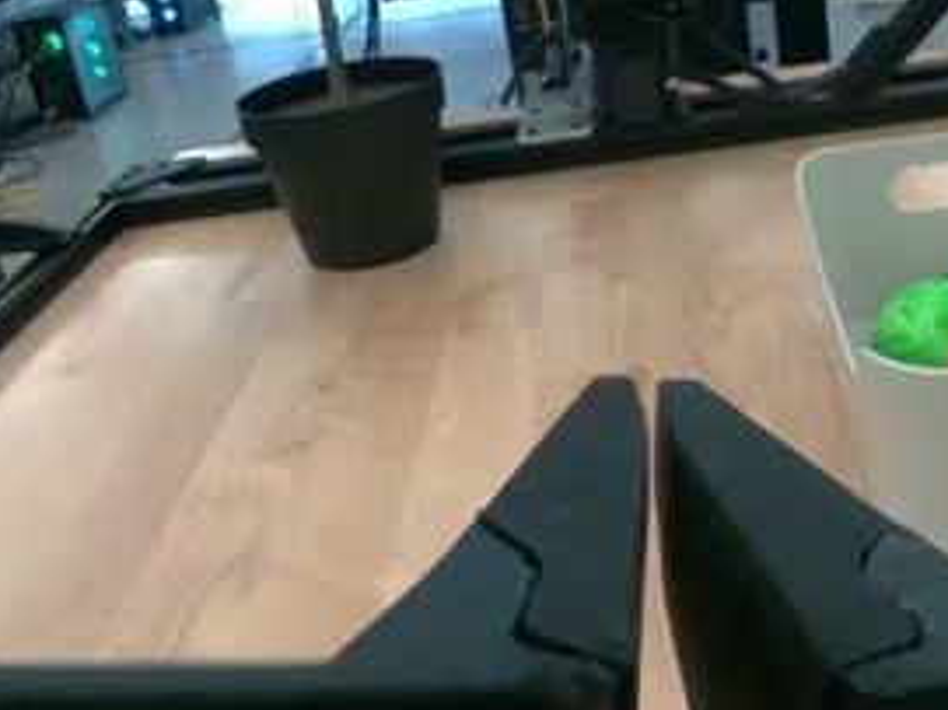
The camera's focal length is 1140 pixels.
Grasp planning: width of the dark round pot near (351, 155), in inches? 3.6
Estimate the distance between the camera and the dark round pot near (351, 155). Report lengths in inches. 24.1
